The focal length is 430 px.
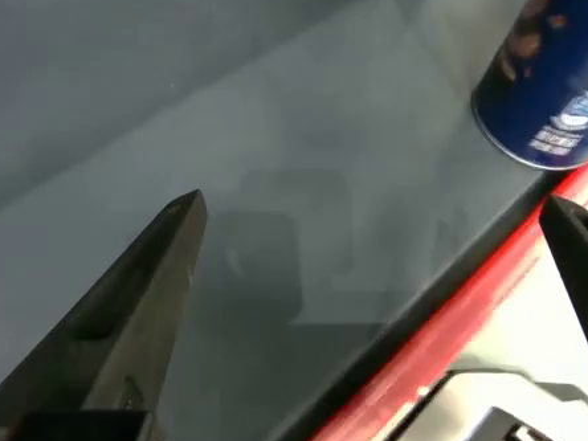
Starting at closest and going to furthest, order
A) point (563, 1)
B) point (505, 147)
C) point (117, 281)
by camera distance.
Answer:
point (117, 281) < point (563, 1) < point (505, 147)

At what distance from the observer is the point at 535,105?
0.544ft

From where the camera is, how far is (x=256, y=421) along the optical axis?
15.0 cm

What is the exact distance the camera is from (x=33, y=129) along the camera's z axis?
207 millimetres

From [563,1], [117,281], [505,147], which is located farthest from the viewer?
[505,147]

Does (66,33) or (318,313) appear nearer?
(318,313)

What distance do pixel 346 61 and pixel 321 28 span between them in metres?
0.026

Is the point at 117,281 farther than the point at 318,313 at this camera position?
No

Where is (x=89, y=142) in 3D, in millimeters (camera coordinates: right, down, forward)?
(-89, -34, 203)

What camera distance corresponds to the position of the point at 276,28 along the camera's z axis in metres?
0.233

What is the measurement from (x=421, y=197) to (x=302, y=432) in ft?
0.347

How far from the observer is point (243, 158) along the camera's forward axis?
7.80 inches

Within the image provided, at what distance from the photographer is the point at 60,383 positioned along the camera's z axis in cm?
7.2

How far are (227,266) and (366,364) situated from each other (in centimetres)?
6.6

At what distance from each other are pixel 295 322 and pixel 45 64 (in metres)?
0.174

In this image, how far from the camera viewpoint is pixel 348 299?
167 mm

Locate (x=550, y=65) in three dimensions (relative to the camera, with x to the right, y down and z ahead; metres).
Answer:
(0.095, -0.058, 0.151)

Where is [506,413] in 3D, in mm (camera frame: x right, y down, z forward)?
(422, 385, 809)

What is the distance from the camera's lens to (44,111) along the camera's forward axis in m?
0.211

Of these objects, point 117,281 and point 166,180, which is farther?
point 166,180

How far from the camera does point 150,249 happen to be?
0.100 metres

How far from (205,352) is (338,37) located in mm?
170
